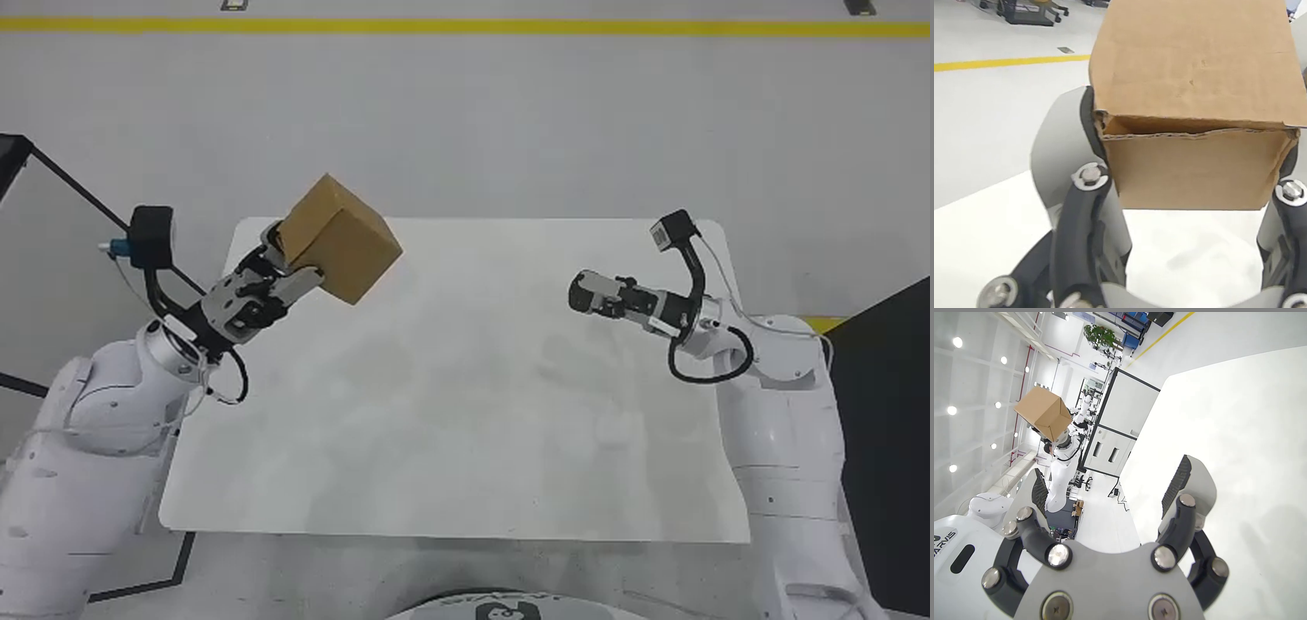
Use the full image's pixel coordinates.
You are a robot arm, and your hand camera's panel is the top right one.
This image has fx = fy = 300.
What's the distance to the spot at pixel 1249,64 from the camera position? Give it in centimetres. 9.9
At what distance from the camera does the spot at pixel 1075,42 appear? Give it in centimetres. 313.9
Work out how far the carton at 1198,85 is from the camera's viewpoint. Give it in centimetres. 9.9
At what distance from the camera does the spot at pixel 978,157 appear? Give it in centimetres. 158.5
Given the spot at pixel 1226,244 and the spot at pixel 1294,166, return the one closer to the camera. spot at pixel 1294,166
